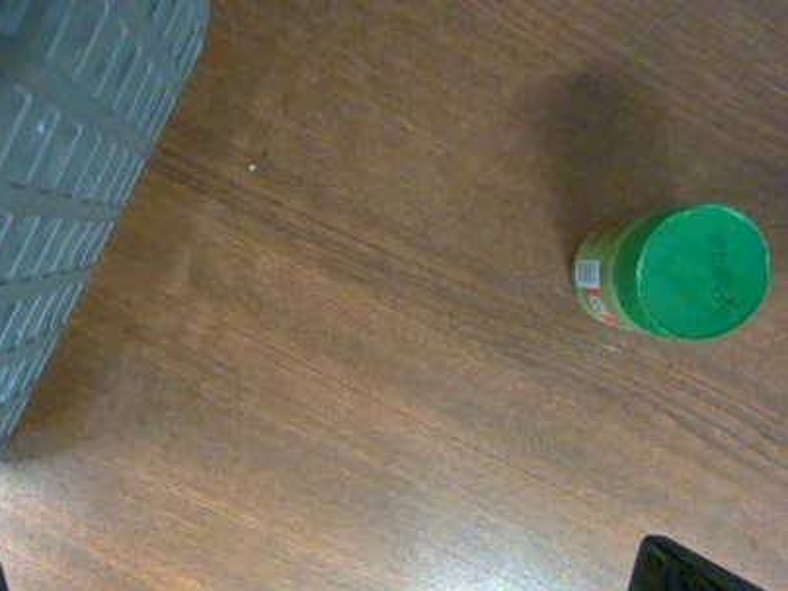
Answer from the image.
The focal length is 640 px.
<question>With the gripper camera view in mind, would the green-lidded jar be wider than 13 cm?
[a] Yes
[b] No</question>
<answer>[b] No</answer>
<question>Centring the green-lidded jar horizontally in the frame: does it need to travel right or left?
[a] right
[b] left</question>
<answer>[b] left</answer>
